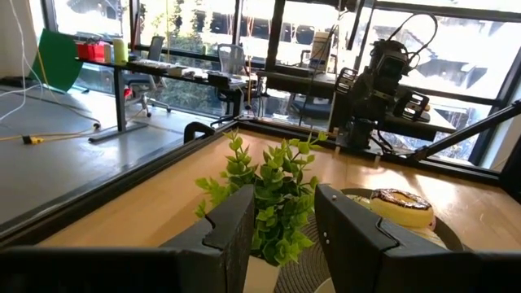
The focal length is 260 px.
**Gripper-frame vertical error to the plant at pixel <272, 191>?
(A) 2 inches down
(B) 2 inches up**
A

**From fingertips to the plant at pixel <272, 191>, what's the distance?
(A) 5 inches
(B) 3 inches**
A

